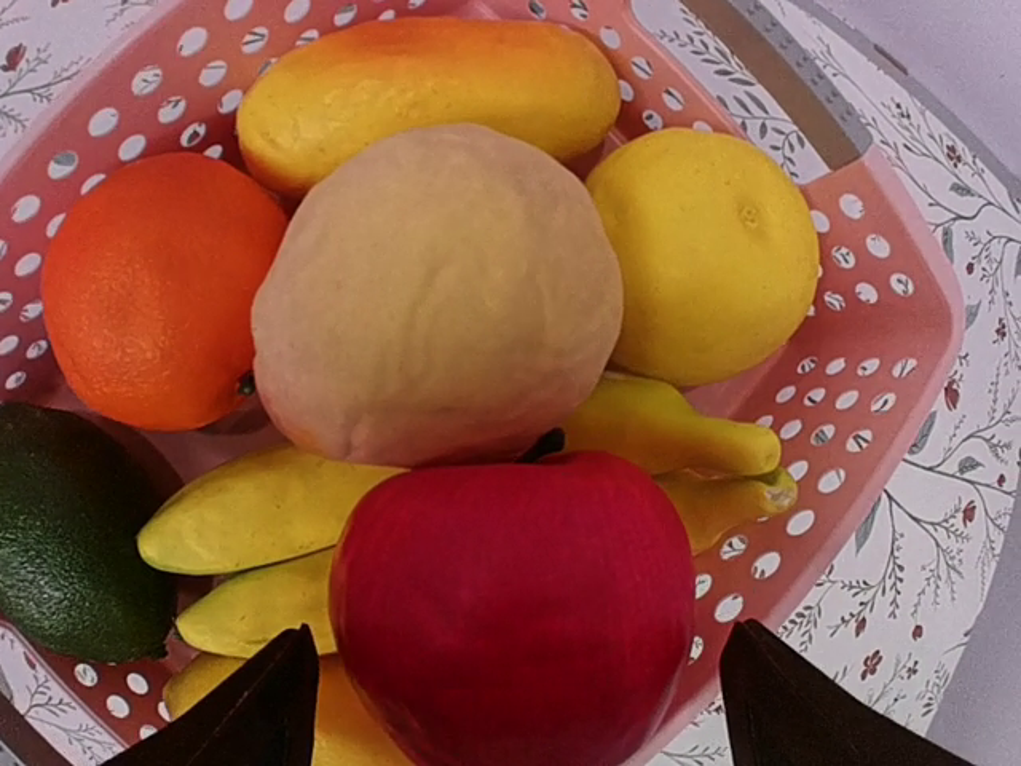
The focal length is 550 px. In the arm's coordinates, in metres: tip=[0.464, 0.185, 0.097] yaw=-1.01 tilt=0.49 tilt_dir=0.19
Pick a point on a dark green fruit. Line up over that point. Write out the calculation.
Dark green fruit: pixel (80, 591)
Going straight down, the gripper lands at: (519, 658)
Offset right in the image ~ -0.112 m
Offset up in the image ~ 0.000 m
Image right, in the arm's axes = (cos(yaw), sin(yaw)) = (cos(-1.01), sin(-1.01)) = (0.532, -0.847)
Image up, in the arm's axes = (-sin(yaw), cos(yaw)) = (0.847, 0.532)
Move = offset right * image right + offset up * image up = -0.112 * (0.532, -0.847) + 0.000 * (0.847, 0.532) = (-0.060, 0.095) m
New position = tip + move = (0.464, 0.185) + (-0.060, 0.095) = (0.404, 0.280) m
Distance to move = sqrt((-0.060)**2 + 0.095**2) = 0.112 m
Lined up before the move (within 0.02 m)? 0.112 >= 0.02, so no
